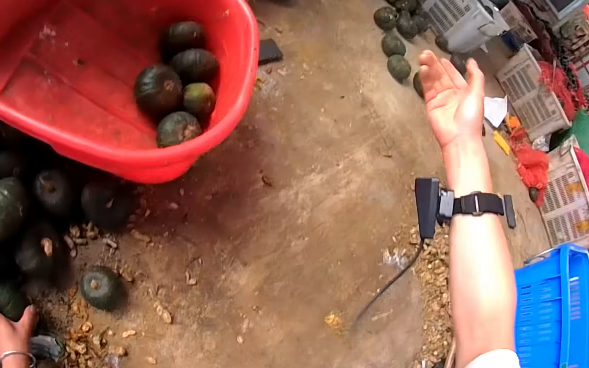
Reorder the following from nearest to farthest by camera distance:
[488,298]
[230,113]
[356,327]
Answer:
[488,298], [230,113], [356,327]

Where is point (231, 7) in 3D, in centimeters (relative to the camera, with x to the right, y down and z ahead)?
(-13.1, -36.0, 55.1)

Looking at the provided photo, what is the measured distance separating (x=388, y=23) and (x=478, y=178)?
3.524 feet

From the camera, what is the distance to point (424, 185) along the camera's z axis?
329mm

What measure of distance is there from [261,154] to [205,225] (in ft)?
0.71

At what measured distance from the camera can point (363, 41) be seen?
1.06 m

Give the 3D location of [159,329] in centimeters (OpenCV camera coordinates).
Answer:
(-24.4, 27.1, 48.0)

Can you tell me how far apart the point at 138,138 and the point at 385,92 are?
0.81 meters

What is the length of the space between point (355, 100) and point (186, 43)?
548 mm

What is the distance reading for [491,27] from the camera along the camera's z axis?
1.27m

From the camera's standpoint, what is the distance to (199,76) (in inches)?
23.20

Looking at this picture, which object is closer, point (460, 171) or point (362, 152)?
point (460, 171)

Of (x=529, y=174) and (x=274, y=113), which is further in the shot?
(x=529, y=174)

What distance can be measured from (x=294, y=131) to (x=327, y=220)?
0.785ft

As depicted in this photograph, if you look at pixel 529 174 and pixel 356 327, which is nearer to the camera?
pixel 356 327

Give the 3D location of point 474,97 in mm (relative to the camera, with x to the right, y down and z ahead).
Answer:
(225, -104, 326)

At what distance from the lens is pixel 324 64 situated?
917 millimetres

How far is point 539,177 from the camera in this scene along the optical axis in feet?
4.33

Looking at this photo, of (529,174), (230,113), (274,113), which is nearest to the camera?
(230,113)

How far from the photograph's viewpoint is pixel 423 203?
330 mm

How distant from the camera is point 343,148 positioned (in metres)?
0.82

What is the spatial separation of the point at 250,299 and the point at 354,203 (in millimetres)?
362

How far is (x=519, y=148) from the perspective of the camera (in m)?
1.42
